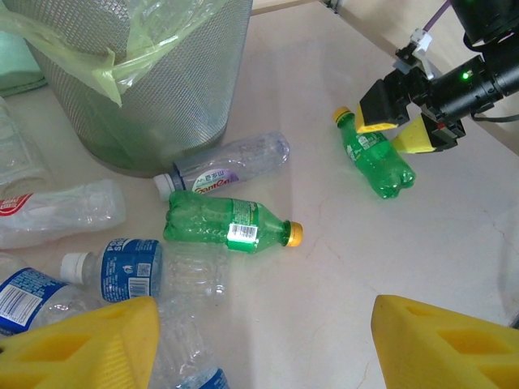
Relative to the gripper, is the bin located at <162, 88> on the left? yes
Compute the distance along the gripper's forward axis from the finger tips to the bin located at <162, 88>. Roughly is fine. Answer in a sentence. Depth-wise, along the approach, the bin located at <162, 88> lies in front of the fingers by 10 inches.
